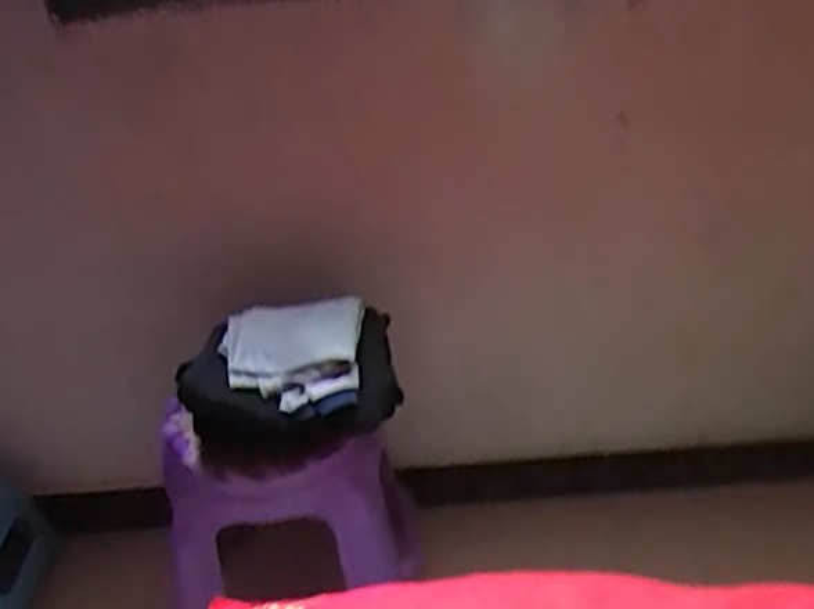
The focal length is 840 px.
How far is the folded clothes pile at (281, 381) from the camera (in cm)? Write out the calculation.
Endpoints: (177, 392), (403, 394)
Physical size ≈ 28.2 cm
Size in pixels = √((403 - 177)² + (394 - 392)²) = 226 px
Distance from the camera = focal length × physical size / size in pixels = 840 × 28.2 / 226 = 104.8 cm
